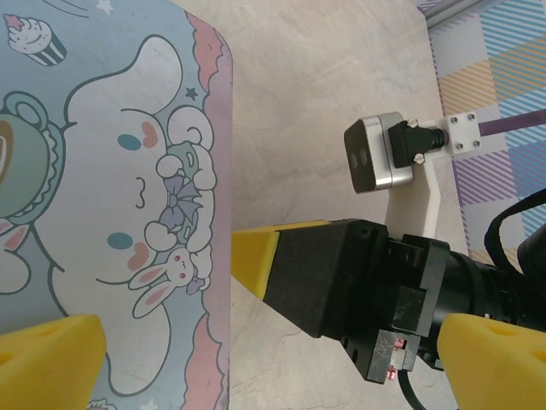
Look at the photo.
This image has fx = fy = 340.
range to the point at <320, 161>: 32.2 cm
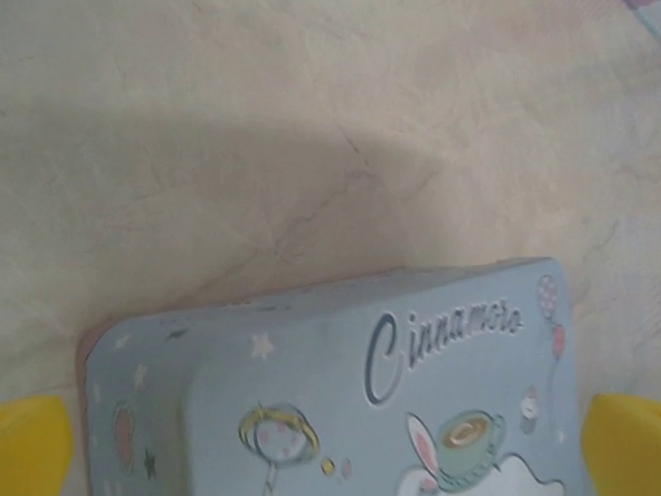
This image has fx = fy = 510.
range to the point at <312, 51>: 22.6 cm
